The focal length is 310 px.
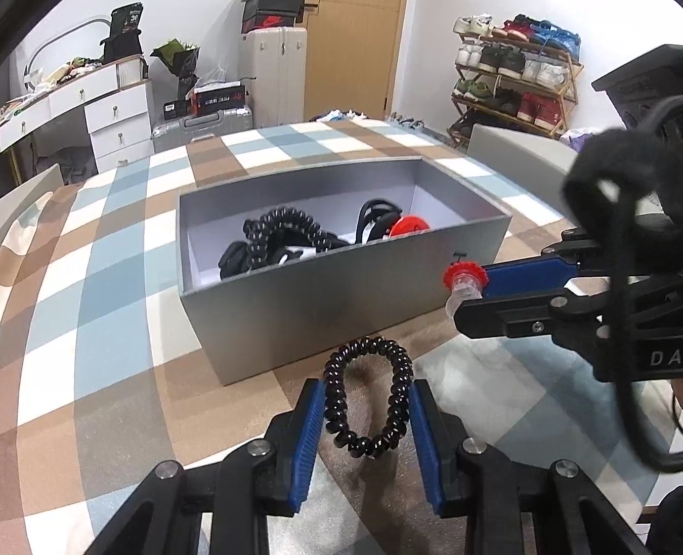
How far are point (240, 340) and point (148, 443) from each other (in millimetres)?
74

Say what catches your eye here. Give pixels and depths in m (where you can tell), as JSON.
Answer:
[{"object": "checked cover", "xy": [112, 281], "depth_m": 0.201}, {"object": "shoe rack", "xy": [517, 78], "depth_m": 1.043}, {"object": "wooden door", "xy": [350, 42]}]

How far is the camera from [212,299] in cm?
11.0

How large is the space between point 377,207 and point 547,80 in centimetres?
140.2

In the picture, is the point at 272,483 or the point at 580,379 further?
the point at 580,379

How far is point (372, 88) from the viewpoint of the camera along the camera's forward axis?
206.8cm

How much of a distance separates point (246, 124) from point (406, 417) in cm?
144.4

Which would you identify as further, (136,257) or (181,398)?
(136,257)

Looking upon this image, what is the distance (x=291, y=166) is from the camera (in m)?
0.36

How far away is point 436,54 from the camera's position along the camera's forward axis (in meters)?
1.70

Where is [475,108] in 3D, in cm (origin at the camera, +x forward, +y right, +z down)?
(136.0, 67.3, -91.4)

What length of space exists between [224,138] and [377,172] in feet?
1.25

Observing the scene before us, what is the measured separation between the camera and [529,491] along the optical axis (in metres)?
0.05

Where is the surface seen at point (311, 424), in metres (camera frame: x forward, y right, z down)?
(0.088, -0.010, 0.045)

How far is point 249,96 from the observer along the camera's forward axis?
1364 mm

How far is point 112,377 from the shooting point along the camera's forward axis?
0.458 ft

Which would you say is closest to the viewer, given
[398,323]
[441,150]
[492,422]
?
[492,422]

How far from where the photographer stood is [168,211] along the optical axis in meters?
0.28
